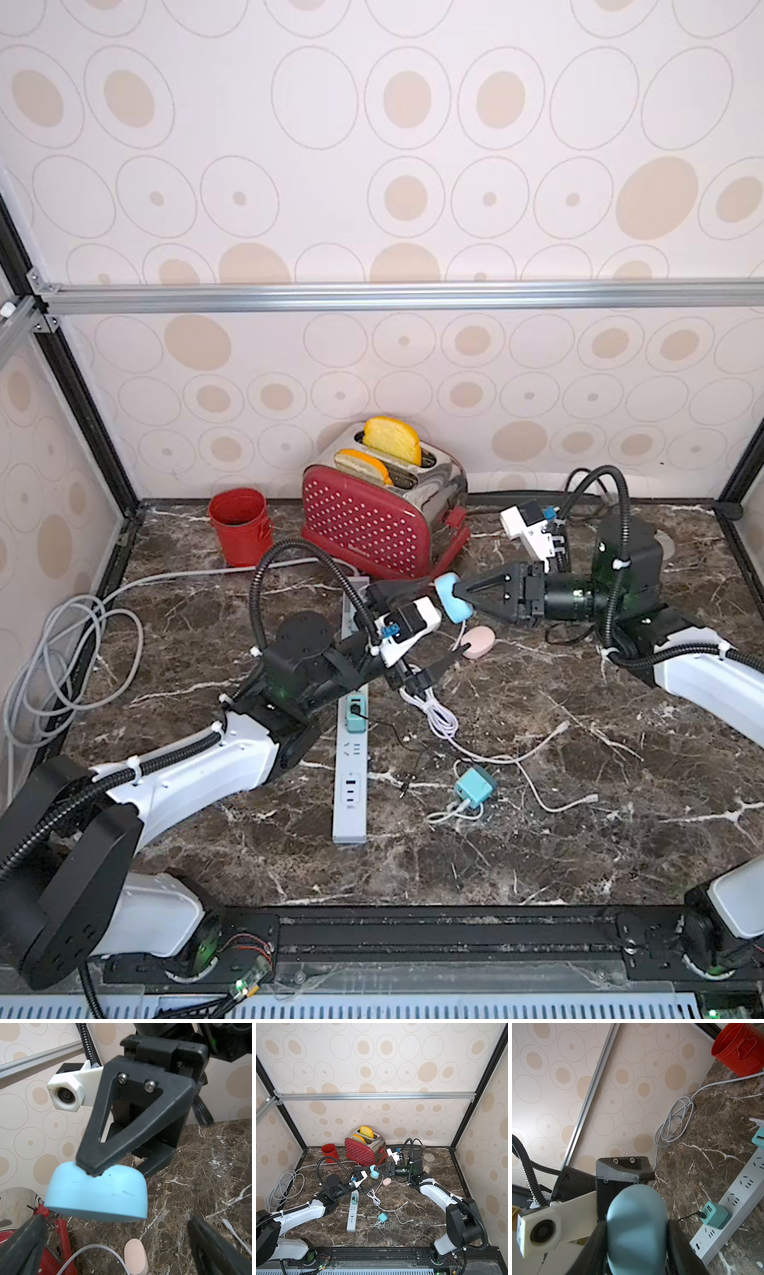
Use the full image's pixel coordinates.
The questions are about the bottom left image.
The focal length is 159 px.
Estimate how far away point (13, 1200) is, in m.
0.325
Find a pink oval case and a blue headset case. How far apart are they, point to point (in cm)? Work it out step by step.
Pink oval case: at (135, 1256), depth: about 29.7 cm
Blue headset case: at (96, 1198), depth: about 8.0 cm
Difference in the image plane: about 19.1 cm
Depth difference = 29.7 - 8.0 = 21.7 cm
Total distance = sqrt(difference in the image plane^2 + depth difference^2) = sqrt(19.1^2 + 21.7^2) = 28.9 cm
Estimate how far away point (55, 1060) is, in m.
0.617
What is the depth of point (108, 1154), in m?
0.084
